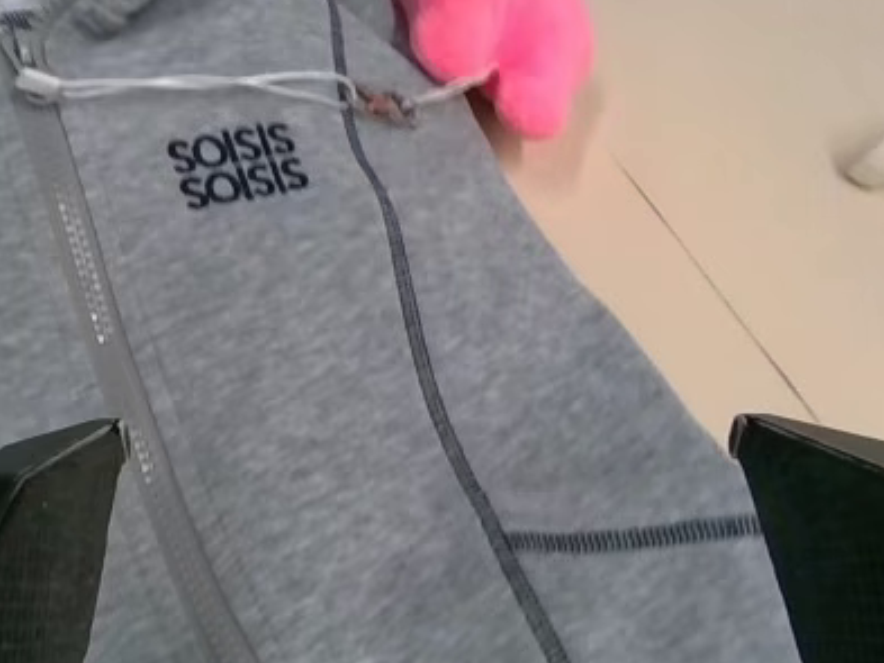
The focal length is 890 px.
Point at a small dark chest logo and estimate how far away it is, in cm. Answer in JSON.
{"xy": [244, 162], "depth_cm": 28.7}
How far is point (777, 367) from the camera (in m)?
0.355
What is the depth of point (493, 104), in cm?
36.1
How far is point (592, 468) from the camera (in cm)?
27.0
